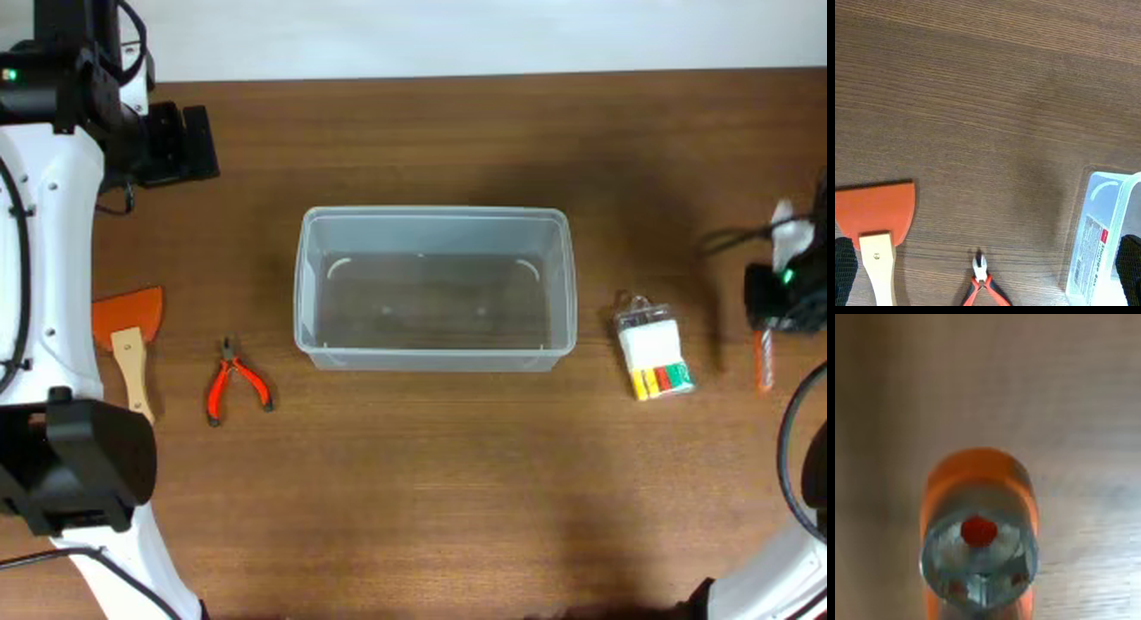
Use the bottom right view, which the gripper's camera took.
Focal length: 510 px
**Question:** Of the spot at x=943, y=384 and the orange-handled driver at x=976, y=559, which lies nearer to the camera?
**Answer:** The orange-handled driver at x=976, y=559 is nearer.

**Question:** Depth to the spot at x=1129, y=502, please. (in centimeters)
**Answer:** The depth is 14.9 centimeters.

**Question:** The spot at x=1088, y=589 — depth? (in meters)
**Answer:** I'd estimate 0.158 meters.

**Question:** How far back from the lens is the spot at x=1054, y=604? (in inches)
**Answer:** About 6.3 inches.

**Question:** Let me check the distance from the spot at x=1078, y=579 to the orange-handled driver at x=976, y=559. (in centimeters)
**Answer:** My estimate is 8.3 centimeters.

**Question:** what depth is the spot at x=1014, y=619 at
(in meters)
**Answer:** 0.084 meters or so.

